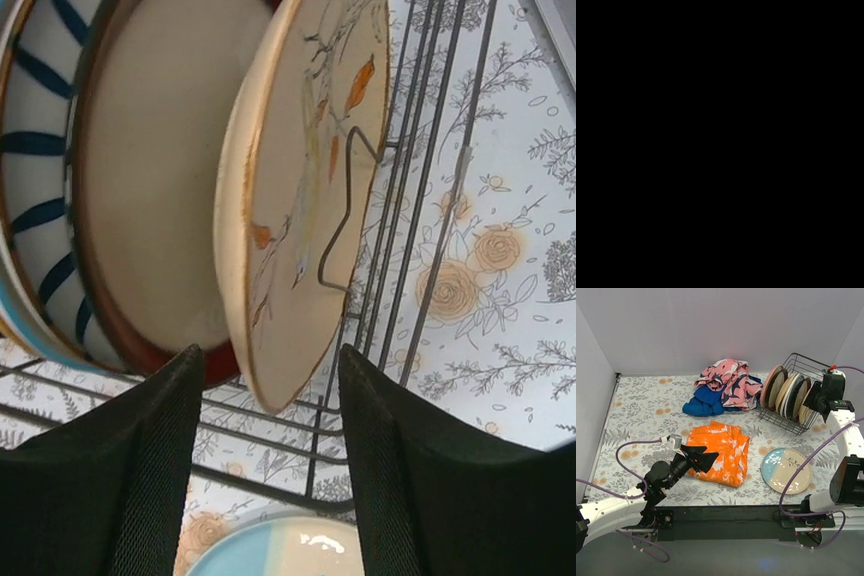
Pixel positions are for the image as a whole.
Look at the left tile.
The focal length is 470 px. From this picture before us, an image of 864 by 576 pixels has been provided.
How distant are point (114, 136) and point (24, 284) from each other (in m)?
0.06

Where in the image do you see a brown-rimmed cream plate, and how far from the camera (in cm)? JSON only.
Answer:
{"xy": [160, 181], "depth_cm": 17.7}

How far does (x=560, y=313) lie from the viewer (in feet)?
0.98

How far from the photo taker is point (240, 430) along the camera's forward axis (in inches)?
12.98

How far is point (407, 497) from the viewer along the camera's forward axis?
0.07 m

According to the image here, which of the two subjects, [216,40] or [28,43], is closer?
[28,43]

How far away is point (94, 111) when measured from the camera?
14.8 centimetres

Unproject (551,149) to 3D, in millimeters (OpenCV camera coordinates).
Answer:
(166, -87, 301)

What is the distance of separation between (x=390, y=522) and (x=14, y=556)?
0.191ft

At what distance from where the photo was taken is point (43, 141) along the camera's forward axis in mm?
165

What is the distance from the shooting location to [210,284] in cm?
21.4

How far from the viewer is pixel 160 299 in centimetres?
18.7

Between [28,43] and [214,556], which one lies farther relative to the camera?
[214,556]

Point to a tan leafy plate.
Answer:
(304,181)

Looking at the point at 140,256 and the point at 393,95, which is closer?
the point at 140,256

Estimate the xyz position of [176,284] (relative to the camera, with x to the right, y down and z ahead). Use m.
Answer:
(-0.046, -0.002, 0.193)

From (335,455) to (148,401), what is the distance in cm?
25.0

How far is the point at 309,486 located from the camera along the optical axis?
320 millimetres

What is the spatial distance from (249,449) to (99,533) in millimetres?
278
